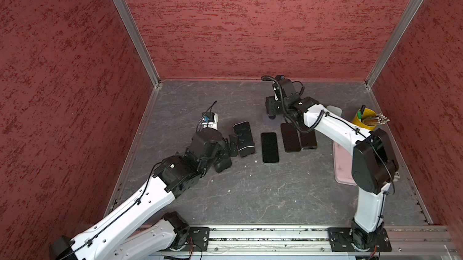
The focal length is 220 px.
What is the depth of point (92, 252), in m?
0.397
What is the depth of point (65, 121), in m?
0.670
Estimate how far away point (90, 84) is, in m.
0.769
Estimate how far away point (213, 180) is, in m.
0.885
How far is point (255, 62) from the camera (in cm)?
117.1
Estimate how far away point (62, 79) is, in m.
0.653
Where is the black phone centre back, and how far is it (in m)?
(242, 133), 0.905 m
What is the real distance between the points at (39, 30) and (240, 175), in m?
0.771
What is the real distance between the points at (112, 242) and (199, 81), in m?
0.897
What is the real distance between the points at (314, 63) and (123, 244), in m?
1.050
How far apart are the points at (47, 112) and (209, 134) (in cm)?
45.8
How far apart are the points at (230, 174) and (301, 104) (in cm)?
43.6
